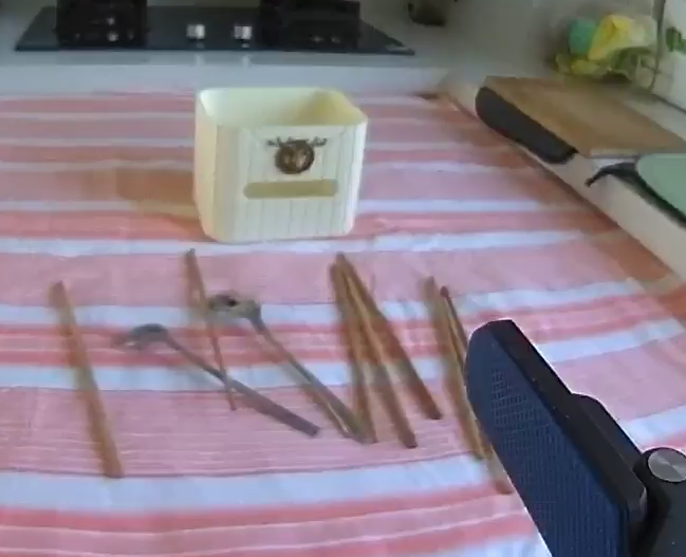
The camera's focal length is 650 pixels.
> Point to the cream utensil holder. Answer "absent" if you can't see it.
<278, 163>
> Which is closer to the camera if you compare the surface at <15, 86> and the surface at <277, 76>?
the surface at <15, 86>
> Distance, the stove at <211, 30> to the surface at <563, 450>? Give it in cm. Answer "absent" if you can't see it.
125.0 cm
